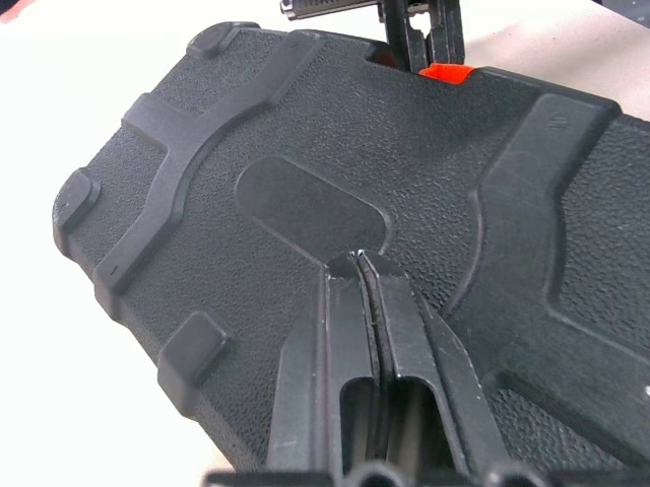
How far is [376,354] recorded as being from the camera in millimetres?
65

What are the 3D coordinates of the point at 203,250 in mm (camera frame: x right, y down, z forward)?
(-39, 2, 133)

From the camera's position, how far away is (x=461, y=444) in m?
0.054

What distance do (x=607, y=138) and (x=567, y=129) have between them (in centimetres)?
1.0

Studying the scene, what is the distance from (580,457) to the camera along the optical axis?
0.274 ft

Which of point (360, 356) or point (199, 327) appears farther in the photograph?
point (199, 327)

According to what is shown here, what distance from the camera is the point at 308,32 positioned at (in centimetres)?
16.1

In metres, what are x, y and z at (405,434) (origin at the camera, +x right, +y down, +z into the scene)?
(0.013, 0.030, 0.062)

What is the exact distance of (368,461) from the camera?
64 mm

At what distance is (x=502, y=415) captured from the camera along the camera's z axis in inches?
3.57

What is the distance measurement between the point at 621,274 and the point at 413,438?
0.223ft

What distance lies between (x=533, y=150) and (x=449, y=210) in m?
0.030

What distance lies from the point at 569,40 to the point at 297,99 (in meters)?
0.136

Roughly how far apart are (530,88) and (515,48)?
0.092m

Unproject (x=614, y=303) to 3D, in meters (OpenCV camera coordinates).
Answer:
(0.066, 0.013, 0.089)

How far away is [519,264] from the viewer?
97mm

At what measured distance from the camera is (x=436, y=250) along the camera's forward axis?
0.104 metres

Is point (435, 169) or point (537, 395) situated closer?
point (537, 395)

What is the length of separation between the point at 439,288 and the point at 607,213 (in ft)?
0.153

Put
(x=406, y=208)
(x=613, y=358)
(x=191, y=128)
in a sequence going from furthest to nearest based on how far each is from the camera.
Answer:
1. (x=191, y=128)
2. (x=406, y=208)
3. (x=613, y=358)

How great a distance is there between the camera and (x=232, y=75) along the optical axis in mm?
168

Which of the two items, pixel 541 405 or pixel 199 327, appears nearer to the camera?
pixel 541 405

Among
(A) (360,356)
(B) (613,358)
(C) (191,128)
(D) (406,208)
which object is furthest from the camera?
(C) (191,128)
